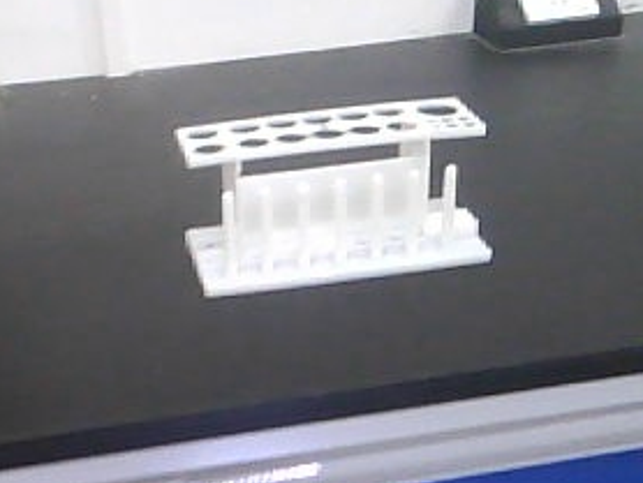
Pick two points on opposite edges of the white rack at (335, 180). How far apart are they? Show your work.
Real size ≈ 12.9 cm
Endpoints: (326, 108), (347, 278)
Apparent size = √((347 − 326)² + (278 − 108)²) = 171 px
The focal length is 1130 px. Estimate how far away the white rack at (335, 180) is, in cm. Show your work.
Depth = focal length × real size / apparent size = 1130 × 12.9 / 171 = 85.2 cm
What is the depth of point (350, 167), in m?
0.827
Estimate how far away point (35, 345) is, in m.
0.773
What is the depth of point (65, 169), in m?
1.049
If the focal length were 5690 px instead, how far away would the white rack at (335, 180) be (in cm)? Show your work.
Depth = focal length × real size / apparent size = 5690 × 12.9 / 171 = 429.2 cm
